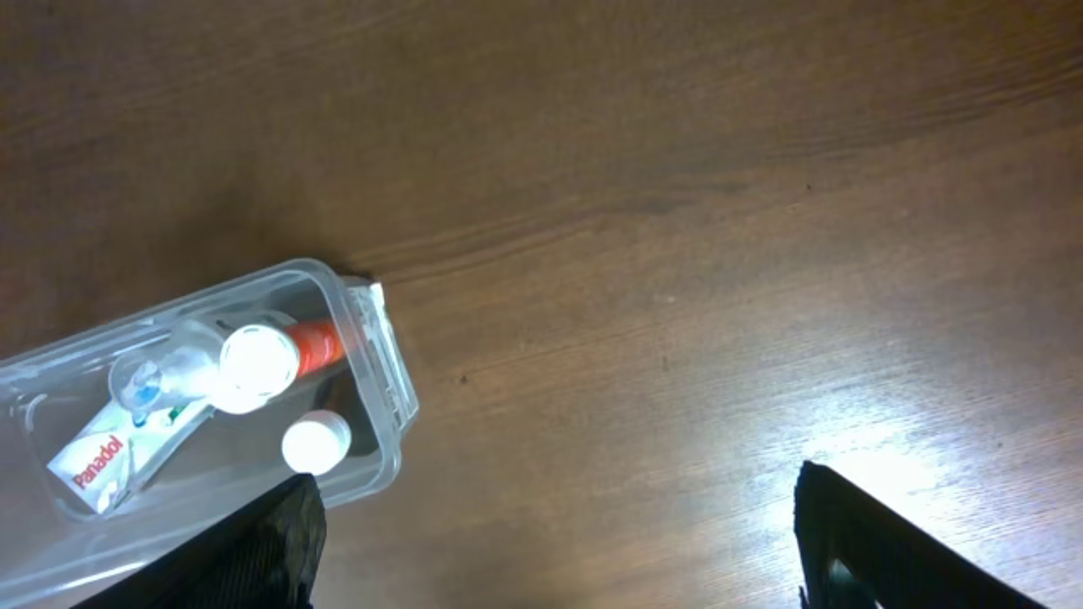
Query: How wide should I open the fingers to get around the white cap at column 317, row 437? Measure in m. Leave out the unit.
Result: 0.034
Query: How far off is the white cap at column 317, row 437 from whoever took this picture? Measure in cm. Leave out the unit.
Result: 28.3
